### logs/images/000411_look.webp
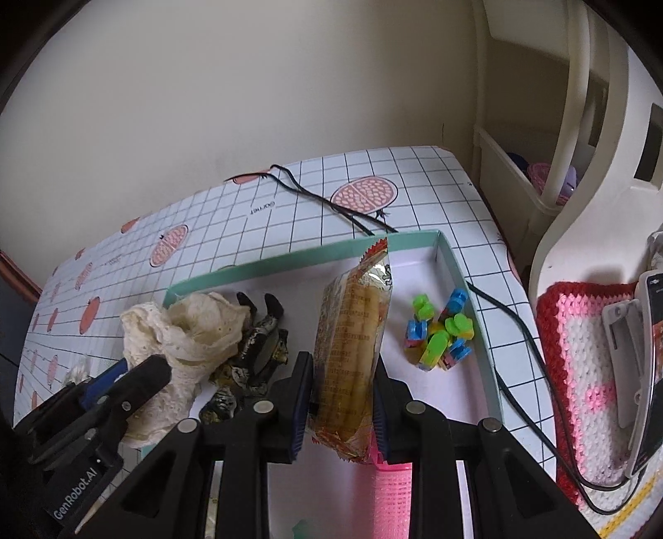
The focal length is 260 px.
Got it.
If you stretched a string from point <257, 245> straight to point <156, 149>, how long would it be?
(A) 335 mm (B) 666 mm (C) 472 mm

(A) 335 mm

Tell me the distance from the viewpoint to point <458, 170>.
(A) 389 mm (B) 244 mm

(B) 244 mm

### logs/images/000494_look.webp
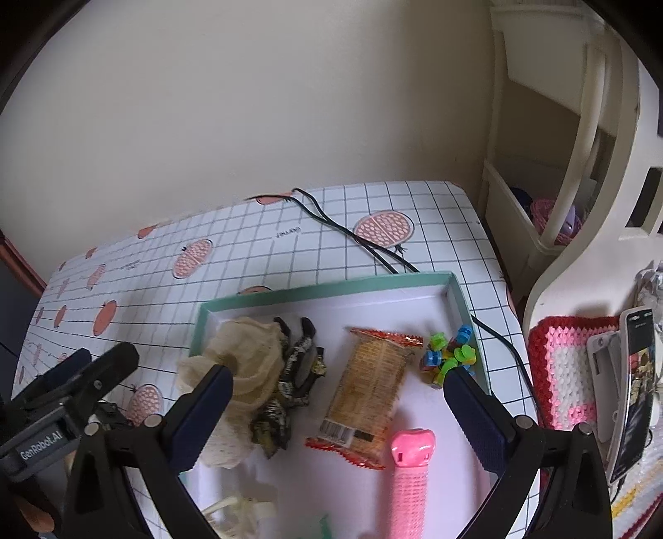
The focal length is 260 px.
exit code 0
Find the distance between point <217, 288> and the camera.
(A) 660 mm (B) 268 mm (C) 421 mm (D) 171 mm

(B) 268 mm

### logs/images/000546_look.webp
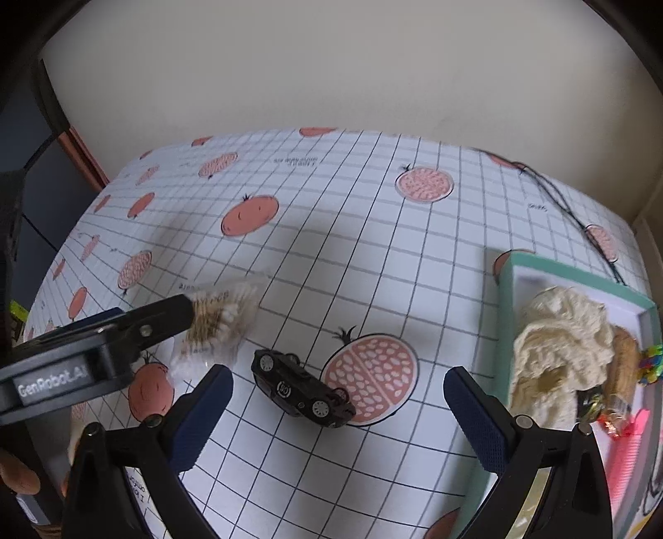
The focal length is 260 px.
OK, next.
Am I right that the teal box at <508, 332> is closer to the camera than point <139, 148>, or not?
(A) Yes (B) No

(A) Yes

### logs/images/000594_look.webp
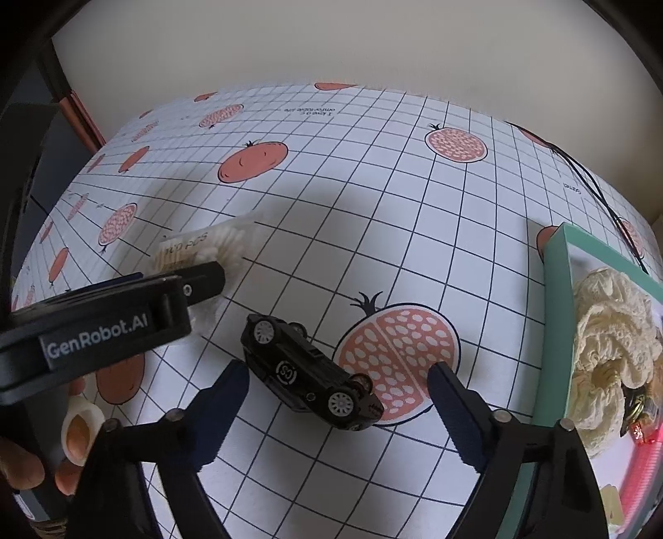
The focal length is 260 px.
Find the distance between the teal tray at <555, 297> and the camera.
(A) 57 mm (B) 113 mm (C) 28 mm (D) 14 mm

(B) 113 mm

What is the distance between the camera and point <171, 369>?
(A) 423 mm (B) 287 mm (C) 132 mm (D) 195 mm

(C) 132 mm

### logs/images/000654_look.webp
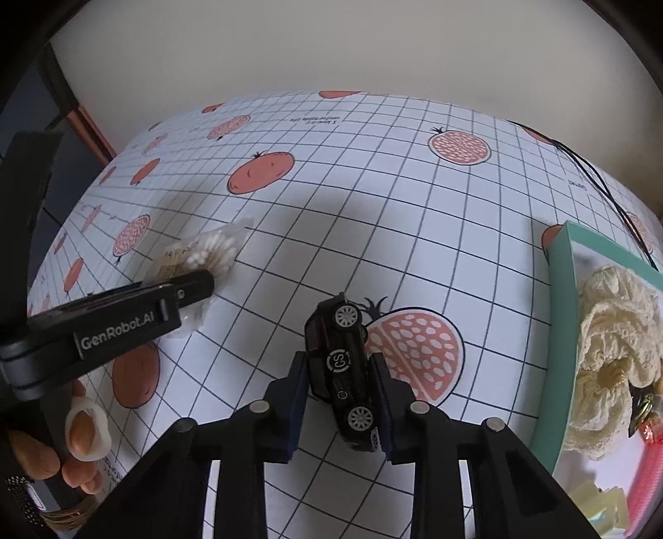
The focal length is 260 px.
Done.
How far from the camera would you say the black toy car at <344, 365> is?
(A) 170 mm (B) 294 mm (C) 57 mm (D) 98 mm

(D) 98 mm

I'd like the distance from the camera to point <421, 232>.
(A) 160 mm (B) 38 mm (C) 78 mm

(A) 160 mm

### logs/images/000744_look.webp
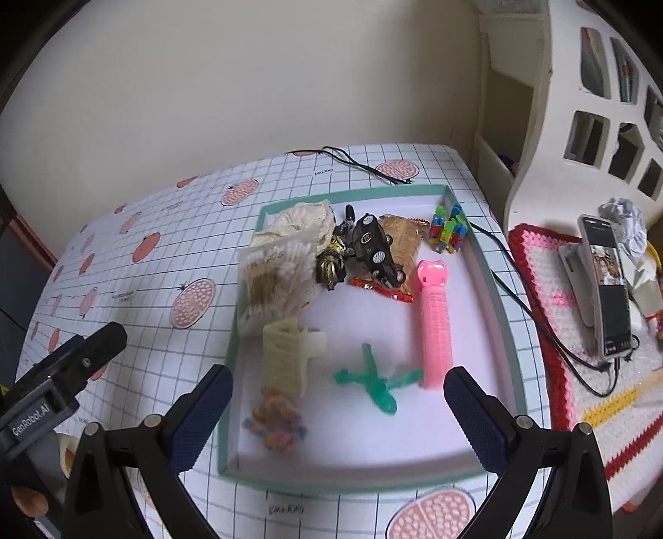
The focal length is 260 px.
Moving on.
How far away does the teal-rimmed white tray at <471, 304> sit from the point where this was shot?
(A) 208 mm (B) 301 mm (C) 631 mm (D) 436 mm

(A) 208 mm

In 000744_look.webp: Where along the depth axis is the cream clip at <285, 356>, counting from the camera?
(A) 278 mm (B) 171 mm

(B) 171 mm

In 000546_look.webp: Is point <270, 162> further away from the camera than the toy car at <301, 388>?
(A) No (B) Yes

(B) Yes

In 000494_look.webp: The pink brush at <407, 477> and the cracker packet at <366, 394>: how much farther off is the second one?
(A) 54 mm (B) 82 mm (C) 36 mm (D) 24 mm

(C) 36 mm

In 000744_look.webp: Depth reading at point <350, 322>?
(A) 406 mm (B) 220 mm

(B) 220 mm

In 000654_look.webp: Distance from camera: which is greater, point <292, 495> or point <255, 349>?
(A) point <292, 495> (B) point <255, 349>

(B) point <255, 349>

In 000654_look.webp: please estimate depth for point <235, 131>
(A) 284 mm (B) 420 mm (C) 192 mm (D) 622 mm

(A) 284 mm

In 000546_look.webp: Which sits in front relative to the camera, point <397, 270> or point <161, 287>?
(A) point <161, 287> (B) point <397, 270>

(B) point <397, 270>

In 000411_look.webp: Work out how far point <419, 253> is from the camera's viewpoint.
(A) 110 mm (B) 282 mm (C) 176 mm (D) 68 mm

(C) 176 mm

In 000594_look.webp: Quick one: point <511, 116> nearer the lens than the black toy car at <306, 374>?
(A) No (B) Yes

(A) No

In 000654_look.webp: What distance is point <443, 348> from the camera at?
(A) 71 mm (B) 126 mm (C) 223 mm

(B) 126 mm

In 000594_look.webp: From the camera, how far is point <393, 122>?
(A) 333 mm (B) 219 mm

(B) 219 mm

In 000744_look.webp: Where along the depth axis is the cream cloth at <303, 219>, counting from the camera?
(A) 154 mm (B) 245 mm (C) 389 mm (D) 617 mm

(B) 245 mm

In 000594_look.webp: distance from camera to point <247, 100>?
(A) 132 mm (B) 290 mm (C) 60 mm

(B) 290 mm

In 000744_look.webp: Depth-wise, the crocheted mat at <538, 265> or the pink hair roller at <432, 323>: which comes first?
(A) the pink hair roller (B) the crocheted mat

(A) the pink hair roller

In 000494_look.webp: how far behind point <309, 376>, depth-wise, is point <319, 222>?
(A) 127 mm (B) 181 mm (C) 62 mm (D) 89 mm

(A) 127 mm

